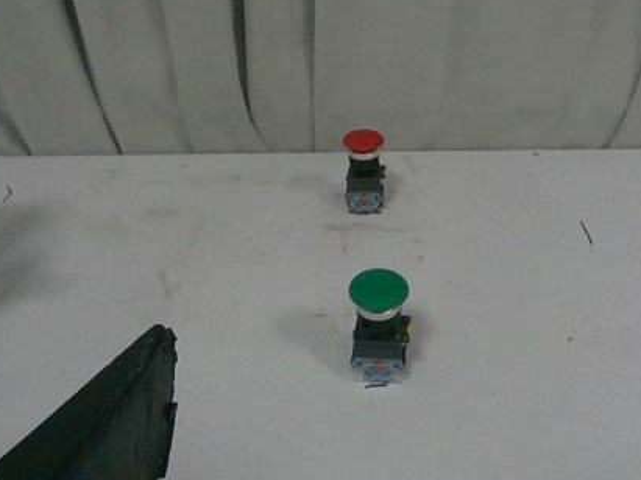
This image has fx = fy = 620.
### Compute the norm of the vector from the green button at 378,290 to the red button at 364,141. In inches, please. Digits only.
8.3

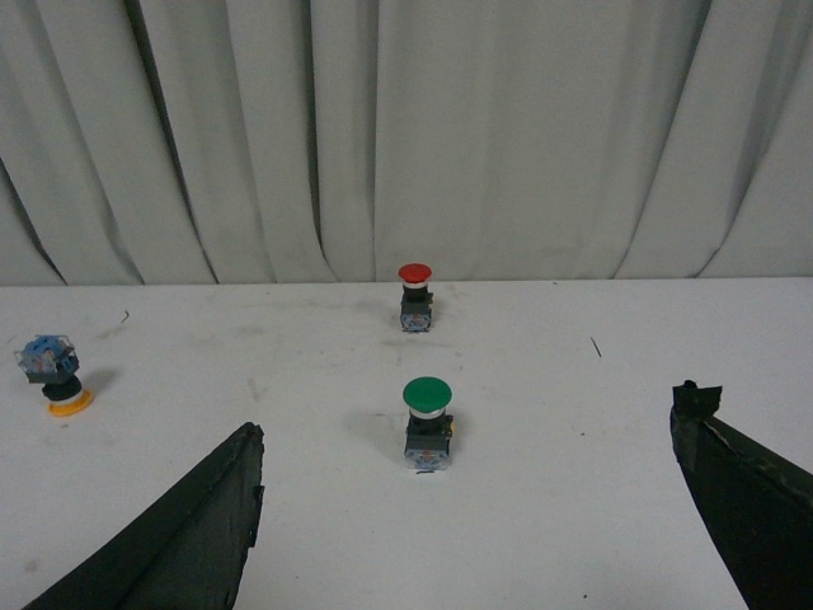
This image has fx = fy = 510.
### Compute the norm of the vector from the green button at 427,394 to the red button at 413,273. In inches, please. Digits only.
8.3

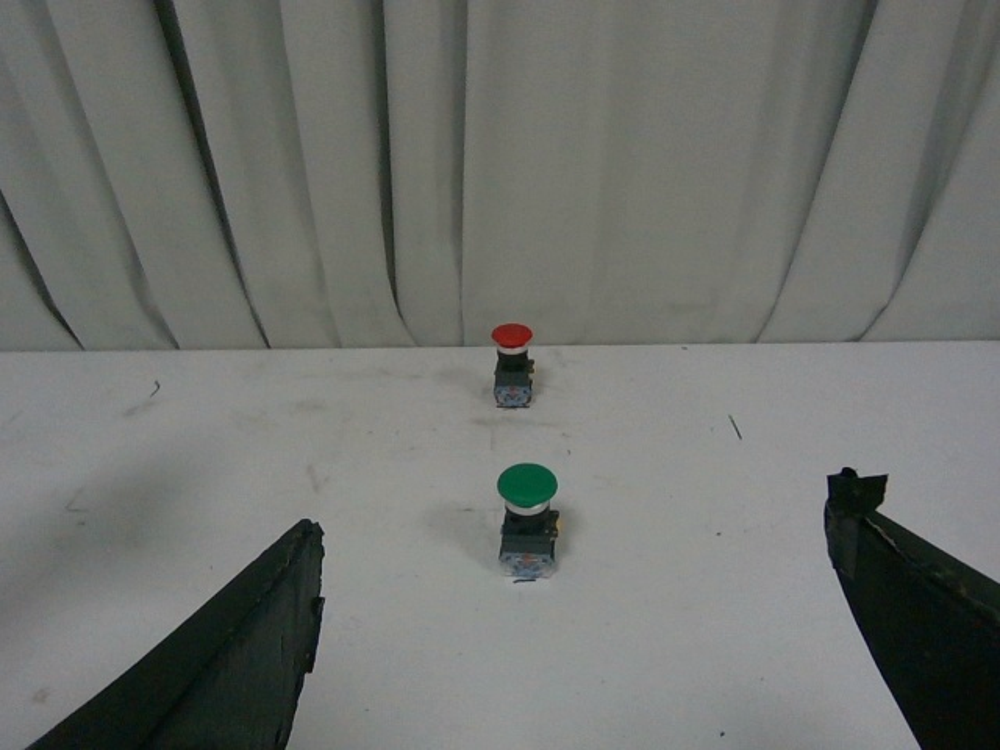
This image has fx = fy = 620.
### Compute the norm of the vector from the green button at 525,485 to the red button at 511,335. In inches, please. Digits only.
8.4

